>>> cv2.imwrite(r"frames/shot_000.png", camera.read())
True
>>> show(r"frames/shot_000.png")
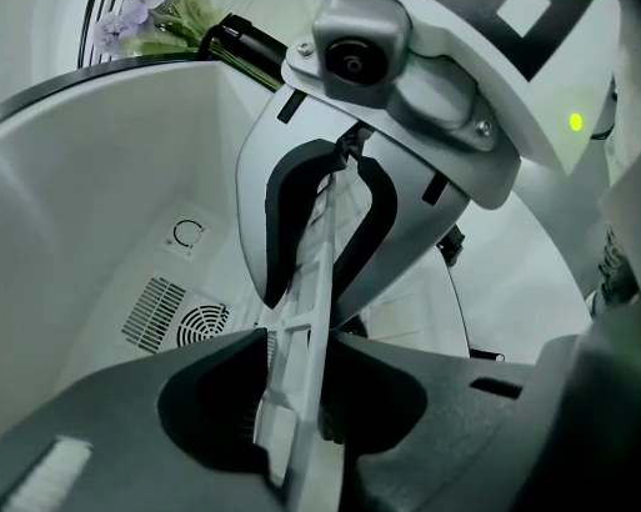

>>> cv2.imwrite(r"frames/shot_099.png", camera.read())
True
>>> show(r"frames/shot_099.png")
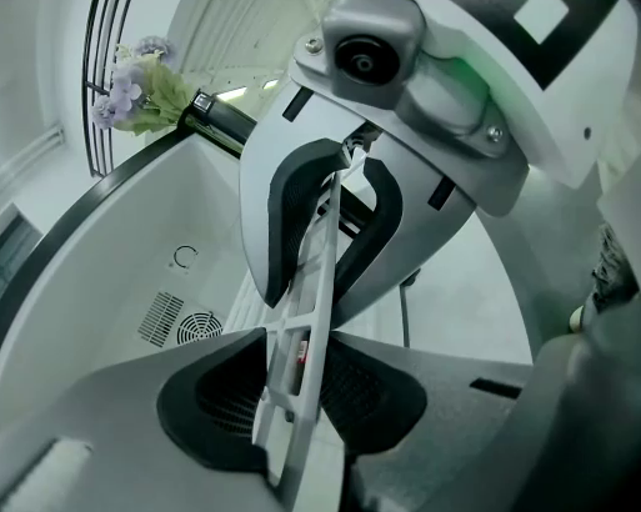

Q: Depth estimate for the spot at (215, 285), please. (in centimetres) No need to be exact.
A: 33
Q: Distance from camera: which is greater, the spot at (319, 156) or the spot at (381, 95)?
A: spot at (319, 156)
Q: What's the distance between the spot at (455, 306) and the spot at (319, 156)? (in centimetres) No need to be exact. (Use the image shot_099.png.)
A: 34
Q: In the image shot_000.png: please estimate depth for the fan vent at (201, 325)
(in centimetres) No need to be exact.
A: 20
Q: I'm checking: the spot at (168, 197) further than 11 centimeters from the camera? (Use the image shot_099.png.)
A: yes
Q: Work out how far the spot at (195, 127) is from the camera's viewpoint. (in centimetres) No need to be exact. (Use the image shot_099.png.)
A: 18
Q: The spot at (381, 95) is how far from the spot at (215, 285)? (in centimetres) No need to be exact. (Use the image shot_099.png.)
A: 37
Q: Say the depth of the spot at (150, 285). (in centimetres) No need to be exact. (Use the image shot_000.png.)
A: 18
